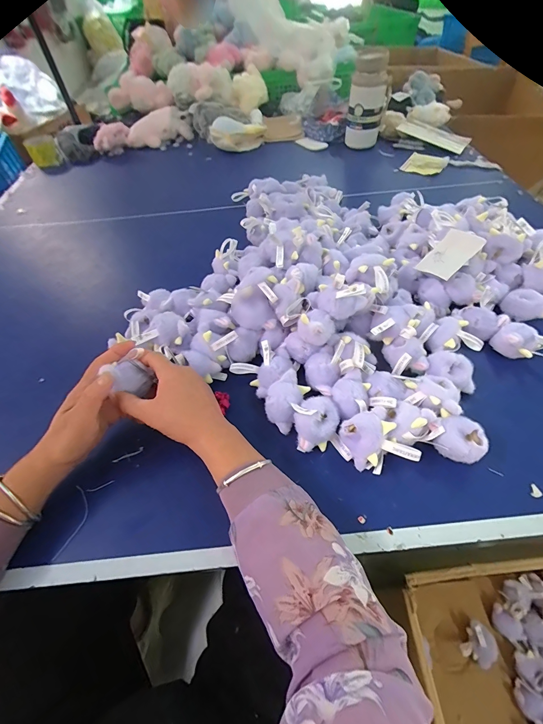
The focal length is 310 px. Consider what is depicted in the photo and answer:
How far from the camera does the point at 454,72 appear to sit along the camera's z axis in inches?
56.73

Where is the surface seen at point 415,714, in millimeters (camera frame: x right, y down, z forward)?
(99, 243, 214)

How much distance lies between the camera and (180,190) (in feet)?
3.69

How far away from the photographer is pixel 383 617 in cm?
25.4

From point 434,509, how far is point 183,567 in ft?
0.92

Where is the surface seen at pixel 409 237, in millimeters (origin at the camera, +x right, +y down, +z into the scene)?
(256, -231, 577)

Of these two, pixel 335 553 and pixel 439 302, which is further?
pixel 439 302

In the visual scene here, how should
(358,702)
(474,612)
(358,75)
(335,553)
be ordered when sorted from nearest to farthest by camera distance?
(358,702), (335,553), (474,612), (358,75)

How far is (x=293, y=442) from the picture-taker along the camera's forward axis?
0.41m

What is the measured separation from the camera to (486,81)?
57.47 inches

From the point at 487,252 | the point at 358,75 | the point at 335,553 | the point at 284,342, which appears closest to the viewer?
the point at 335,553

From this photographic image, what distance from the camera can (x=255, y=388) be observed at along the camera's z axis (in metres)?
0.44

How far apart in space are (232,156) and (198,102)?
0.649 feet

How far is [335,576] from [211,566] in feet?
0.45

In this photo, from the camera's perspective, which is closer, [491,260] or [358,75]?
[491,260]

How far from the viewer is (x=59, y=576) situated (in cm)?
32.7

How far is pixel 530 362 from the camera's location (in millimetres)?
448

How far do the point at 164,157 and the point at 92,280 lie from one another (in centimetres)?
67.5

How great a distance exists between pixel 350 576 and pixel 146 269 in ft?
2.35

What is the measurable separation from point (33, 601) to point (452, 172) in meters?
1.20

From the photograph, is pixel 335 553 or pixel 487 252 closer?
pixel 335 553

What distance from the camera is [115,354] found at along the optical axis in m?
0.37

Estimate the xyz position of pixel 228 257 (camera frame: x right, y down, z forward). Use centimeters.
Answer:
(-8.1, -19.6, 58.5)
